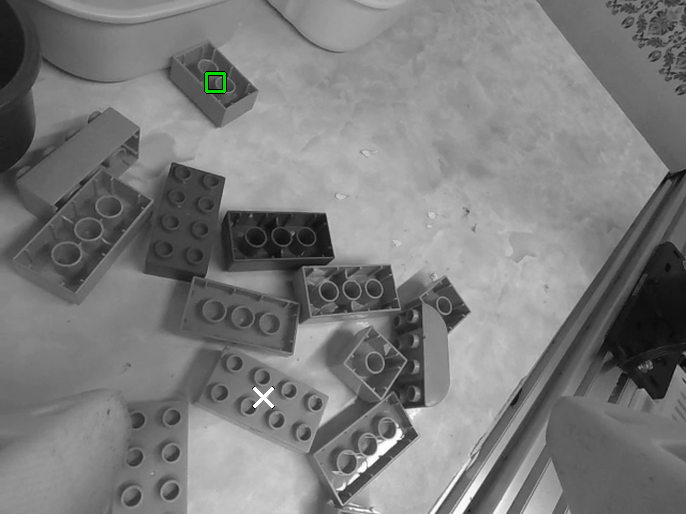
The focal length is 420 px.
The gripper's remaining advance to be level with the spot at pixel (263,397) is 95 mm.
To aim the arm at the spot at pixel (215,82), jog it 80 mm to the left and 56 mm up.
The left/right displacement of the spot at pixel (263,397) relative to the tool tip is 39 mm to the left.
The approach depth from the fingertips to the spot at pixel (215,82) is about 224 mm.
